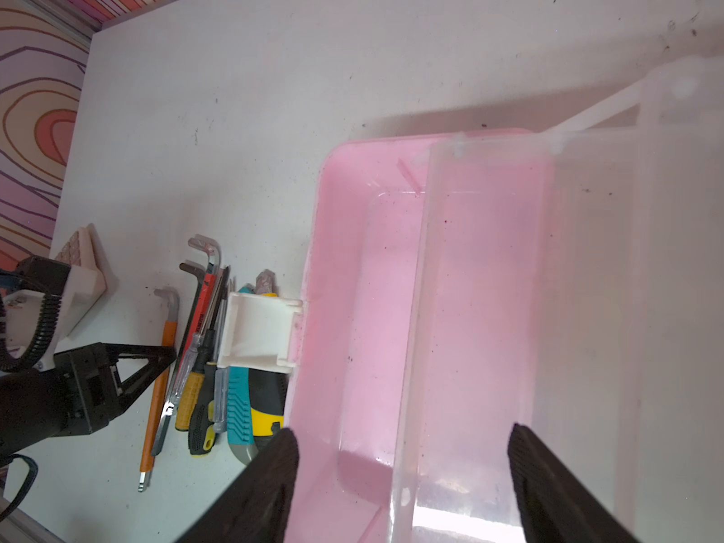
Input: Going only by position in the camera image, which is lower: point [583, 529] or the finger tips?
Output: Point [583, 529]
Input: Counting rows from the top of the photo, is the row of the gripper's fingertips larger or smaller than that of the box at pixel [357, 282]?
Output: Larger
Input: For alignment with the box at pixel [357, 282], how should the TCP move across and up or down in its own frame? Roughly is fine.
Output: Left by 0.03 meters, down by 0.05 meters
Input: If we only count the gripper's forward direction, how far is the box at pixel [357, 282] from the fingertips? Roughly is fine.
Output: About 0.18 meters
